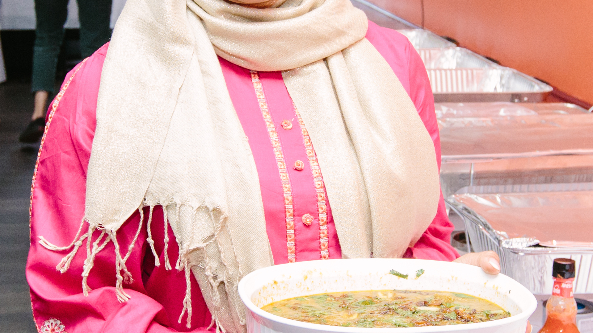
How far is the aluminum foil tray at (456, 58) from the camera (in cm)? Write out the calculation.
Opposite edges: (424, 66), (505, 66)
True size ≈ 26.4 cm
Size in the image = 505 - 424 = 81 px
Focal length ≈ 860 px
Depth = focal length * true size / size in the image = 860 * 26.4 / 81 = 280.3 cm
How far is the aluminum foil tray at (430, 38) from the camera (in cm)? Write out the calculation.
Opposite edges: (398, 31), (456, 46)
True size ≈ 21.6 cm
Size in the image = sqrt((456 - 398)^2 + (46 - 31)^2) = 60 px
Depth = focal length * true size / size in the image = 860 * 21.6 / 60 = 309.6 cm
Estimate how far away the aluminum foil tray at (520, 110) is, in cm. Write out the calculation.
Opposite edges: (435, 111), (586, 111)
True size ≈ 37.1 cm
Size in the image = 586 - 435 = 151 px
Depth = focal length * true size / size in the image = 860 * 37.1 / 151 = 211.3 cm
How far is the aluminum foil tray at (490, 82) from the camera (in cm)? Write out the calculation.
Opposite edges: (431, 86), (551, 87)
True size ≈ 35.3 cm
Size in the image = sqrt((551 - 431)^2 + (87 - 86)^2) = 120 px
Depth = focal length * true size / size in the image = 860 * 35.3 / 120 = 253.0 cm
